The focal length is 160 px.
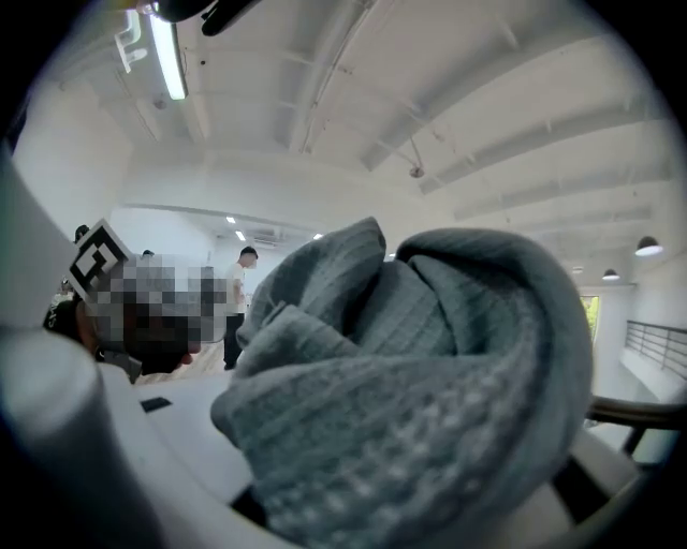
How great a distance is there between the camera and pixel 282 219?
2056mm

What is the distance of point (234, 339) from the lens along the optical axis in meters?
1.651

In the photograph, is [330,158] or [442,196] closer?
[330,158]

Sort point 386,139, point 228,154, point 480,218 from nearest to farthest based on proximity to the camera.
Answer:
point 228,154
point 386,139
point 480,218

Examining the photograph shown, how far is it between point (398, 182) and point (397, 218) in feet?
2.569

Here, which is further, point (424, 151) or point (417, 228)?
point (417, 228)

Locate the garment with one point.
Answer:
(419, 397)

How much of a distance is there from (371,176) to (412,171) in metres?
1.094

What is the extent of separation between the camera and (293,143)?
1883 millimetres

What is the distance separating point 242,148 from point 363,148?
1883 mm

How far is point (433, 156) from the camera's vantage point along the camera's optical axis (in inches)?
87.98

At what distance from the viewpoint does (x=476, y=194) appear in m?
2.903

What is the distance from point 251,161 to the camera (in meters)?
1.833

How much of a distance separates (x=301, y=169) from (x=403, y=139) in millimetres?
1570

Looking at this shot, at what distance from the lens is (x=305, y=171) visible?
219.9 cm

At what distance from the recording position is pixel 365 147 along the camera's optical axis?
2219 mm

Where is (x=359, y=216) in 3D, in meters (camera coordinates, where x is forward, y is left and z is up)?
(2.621, -0.204, 1.012)

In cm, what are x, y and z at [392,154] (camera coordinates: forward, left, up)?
(220.9, -73.4, 196.5)
